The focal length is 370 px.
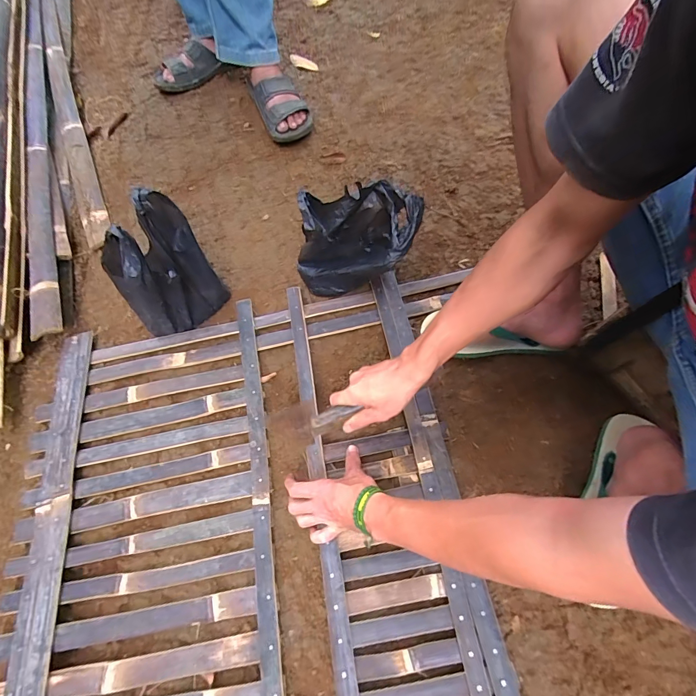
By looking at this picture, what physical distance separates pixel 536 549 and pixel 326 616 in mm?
342

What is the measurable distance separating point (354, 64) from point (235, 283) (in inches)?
30.66

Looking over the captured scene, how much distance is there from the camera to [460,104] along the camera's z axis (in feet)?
3.132

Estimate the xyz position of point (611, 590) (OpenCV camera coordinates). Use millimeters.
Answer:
(177, 163, 250)

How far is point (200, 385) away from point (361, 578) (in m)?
0.406

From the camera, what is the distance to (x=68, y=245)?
818 millimetres

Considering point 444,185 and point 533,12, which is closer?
point 533,12

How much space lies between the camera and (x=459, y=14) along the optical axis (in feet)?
3.771

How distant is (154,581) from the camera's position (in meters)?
0.534

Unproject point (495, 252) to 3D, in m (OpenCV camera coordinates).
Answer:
(0.168, -0.108, 0.422)

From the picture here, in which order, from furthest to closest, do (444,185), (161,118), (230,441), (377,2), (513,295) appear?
(377,2), (161,118), (444,185), (230,441), (513,295)

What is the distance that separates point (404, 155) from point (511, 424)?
67.0 cm

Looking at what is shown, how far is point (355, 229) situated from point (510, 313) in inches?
14.55

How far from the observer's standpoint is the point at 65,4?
1319mm

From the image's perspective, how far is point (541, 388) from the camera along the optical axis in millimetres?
628

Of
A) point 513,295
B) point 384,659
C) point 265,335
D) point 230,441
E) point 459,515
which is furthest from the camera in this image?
point 265,335

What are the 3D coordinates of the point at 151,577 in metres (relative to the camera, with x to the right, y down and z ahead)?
(-0.284, 0.332, 0.537)

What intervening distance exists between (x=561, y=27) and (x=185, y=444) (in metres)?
0.730

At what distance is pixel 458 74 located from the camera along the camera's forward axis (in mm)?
995

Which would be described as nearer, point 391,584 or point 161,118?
point 391,584

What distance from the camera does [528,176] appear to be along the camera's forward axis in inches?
19.87

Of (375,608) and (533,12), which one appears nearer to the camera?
(533,12)

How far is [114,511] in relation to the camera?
1.896 ft
